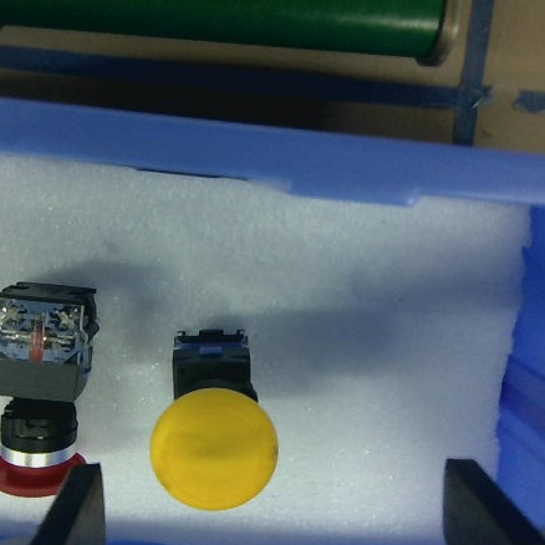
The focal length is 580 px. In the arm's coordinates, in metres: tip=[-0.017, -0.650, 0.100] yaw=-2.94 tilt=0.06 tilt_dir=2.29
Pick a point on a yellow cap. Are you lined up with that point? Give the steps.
Yellow cap: at (214, 439)
Going straight down, the gripper lands at: (263, 448)
Error right in the picture ≈ -0.015 m
Error up in the picture ≈ 0.004 m
Picture right, in the arm's axes = (cos(yaw), sin(yaw)) = (cos(-2.94), sin(-2.94)) = (-0.980, -0.200)
Picture up, in the arm's axes = (-sin(yaw), cos(yaw)) = (0.200, -0.980)
Move = error right × picture right + error up × picture up = -0.015 × (-0.980, -0.200) + 0.004 × (0.200, -0.980) = (0.015, -0.001) m
New position = tip + move = (-0.017, -0.650) + (0.015, -0.001) = (-0.002, -0.651) m
Distance to move = √(0.015² + (-0.001)²) = 0.015 m
Lined up (within 0.02 m)? 0.015 < 0.02, so yes
